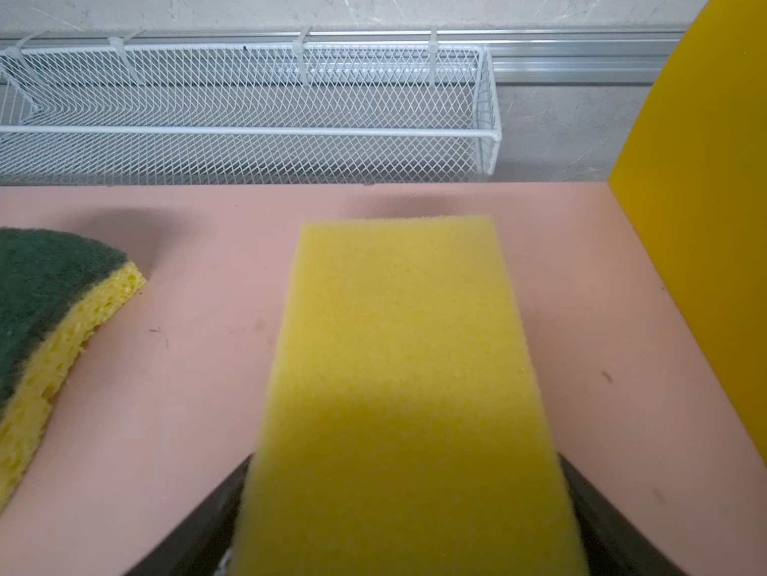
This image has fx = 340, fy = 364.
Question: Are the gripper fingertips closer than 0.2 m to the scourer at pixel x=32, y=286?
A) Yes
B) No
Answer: A) Yes

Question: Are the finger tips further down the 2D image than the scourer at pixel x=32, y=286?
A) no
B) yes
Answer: B) yes

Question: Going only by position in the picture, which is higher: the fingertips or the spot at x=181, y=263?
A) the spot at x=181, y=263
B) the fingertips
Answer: A) the spot at x=181, y=263

